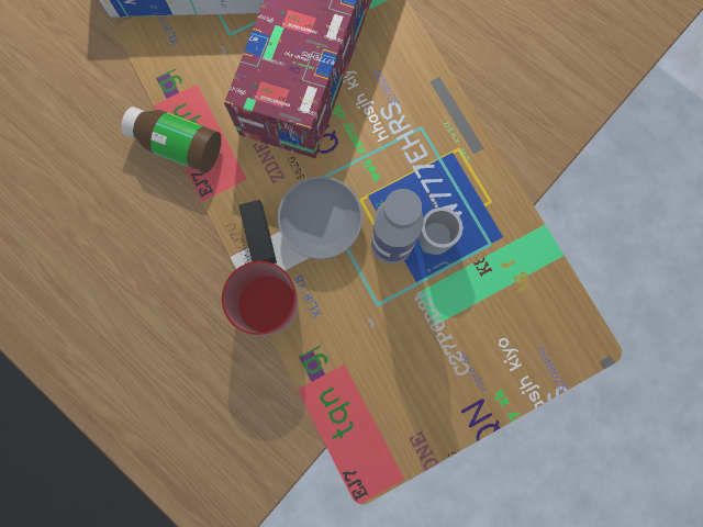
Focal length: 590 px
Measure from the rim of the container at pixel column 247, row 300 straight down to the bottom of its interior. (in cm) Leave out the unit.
5.4
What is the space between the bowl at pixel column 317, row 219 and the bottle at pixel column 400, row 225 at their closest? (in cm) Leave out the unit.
1.2
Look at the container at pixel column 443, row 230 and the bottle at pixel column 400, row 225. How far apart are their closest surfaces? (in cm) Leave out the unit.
0.4
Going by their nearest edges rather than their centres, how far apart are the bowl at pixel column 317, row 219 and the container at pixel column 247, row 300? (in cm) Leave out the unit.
2.6
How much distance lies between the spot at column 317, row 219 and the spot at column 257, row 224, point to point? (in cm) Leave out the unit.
6.3
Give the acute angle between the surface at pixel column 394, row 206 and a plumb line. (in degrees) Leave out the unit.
90
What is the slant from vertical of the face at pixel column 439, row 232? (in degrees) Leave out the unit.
89
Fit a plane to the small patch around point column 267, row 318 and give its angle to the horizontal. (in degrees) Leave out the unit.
0
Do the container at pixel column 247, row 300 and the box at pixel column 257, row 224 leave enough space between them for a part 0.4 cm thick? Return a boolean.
True
